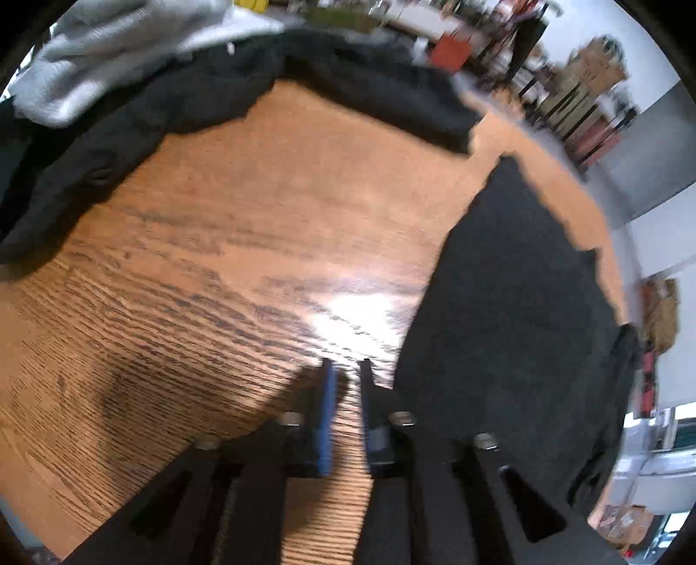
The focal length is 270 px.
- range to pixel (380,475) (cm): 6.6
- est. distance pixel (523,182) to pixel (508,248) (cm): 12.1
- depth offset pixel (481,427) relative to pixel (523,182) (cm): -9.6
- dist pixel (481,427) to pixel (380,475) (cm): 10.6
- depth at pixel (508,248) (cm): 18.7
